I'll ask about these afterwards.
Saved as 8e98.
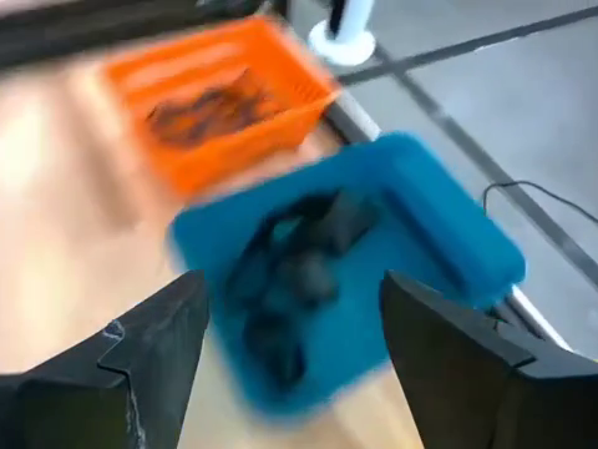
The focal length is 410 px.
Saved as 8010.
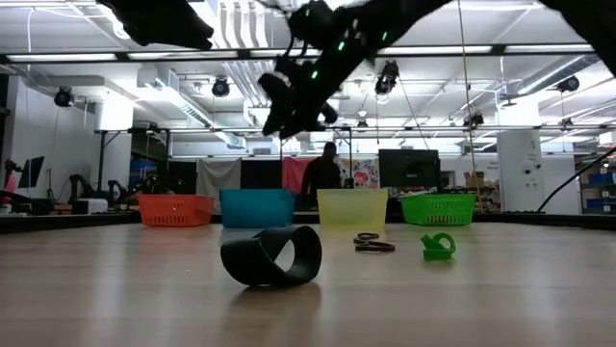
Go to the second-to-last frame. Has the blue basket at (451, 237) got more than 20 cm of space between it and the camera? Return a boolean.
true
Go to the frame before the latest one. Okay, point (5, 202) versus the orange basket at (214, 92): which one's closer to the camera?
point (5, 202)
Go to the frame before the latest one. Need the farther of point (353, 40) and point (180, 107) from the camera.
point (353, 40)
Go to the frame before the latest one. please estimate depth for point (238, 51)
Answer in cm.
35.5 cm
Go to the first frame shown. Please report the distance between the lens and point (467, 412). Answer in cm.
7.3 cm
